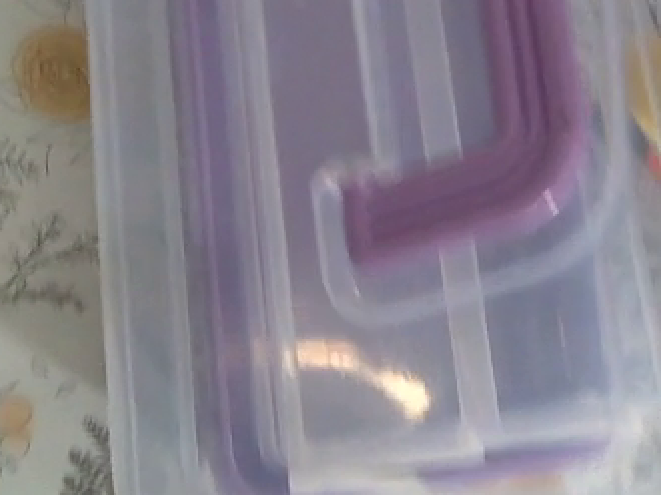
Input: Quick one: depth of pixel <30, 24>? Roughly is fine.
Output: 30 cm
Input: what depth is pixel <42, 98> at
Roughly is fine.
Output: 30 cm
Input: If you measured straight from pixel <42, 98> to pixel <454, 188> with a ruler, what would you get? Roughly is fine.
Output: 20 cm
